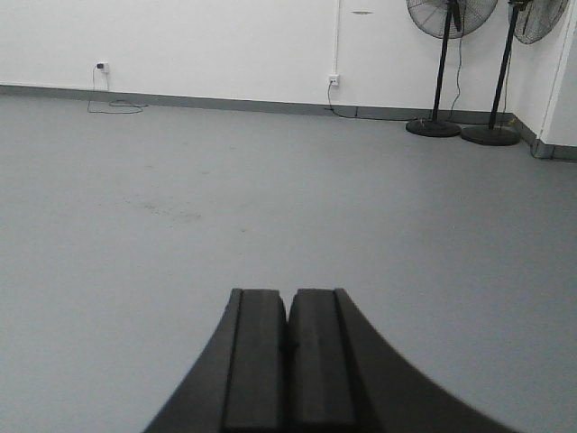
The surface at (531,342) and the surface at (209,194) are one hundred fifty-six centimetres apart.
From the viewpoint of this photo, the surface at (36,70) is four hundred fourteen centimetres away.
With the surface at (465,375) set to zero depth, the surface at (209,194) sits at one hundred six centimetres.
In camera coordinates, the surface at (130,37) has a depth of three hundred eighty-two centimetres.
